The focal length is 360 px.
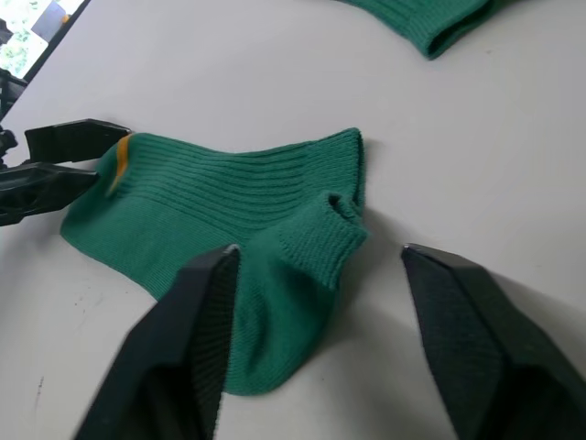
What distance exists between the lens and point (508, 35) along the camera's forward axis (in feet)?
0.423

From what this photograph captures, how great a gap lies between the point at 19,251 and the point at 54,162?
3.15 inches

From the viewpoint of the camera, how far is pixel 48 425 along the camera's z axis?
17.2 centimetres

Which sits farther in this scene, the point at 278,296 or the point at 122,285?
the point at 122,285

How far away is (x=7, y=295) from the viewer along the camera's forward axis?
0.834 feet

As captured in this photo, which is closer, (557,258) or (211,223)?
(557,258)

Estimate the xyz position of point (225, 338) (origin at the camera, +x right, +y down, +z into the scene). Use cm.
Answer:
(-1.6, 2.8, 8.4)

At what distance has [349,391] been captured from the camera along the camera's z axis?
0.345 feet

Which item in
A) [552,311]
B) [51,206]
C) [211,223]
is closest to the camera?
[552,311]

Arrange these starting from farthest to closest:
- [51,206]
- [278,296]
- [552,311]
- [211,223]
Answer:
[51,206] → [211,223] → [278,296] → [552,311]

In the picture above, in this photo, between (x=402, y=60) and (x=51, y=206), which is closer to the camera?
(x=402, y=60)

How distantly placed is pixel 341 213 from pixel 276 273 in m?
0.032

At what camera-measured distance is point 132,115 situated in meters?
0.269

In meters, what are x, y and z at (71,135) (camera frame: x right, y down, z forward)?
(-0.156, -0.059, 0.250)

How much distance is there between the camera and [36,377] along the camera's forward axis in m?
0.192

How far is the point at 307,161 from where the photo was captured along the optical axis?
14.7 cm

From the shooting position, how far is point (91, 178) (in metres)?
0.215

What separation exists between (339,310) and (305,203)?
46mm

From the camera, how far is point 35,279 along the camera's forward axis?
0.792 ft

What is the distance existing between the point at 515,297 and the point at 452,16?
103 millimetres

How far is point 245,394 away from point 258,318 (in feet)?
0.081

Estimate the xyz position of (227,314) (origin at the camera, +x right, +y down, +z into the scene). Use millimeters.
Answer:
(-16, 24, 88)
